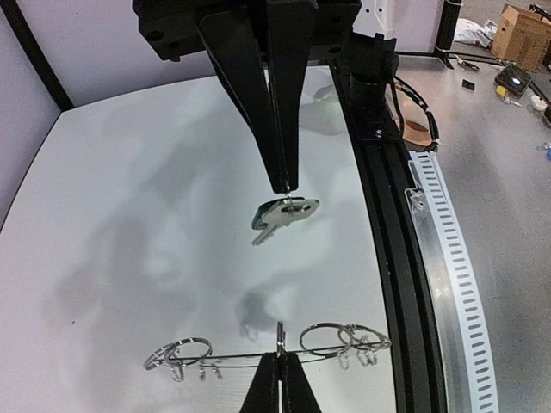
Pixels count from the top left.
**Can you tell how far the point at x=424, y=378 is from the camera (centimetres)?**
Along the camera's viewing axis, the point at x=424, y=378 is 25.2 cm out.

**Camera distance of the point at x=411, y=149 (centimetres)?**
Measured from the camera, the point at x=411, y=149 is 42.8 cm away.

**How distant is the point at x=356, y=129 from the point at x=424, y=378 (centimetres)?**
The distance of the point at x=424, y=378 from the point at x=356, y=129 is about 36.8 cm.

**What is the depth value of the point at x=58, y=147 (centimetres)?**
The camera's distance to the point at x=58, y=147 comes out to 55.5 cm.

**Can you see whether the point at x=148, y=148 or the point at x=208, y=306 is farther from the camera?**
Of the point at x=148, y=148 and the point at x=208, y=306, the one with the larger depth is the point at x=148, y=148.

**Calculate the distance from the point at x=208, y=306 to the point at x=411, y=149. In centimetres, please.**
The distance of the point at x=208, y=306 from the point at x=411, y=149 is about 37.8 cm.

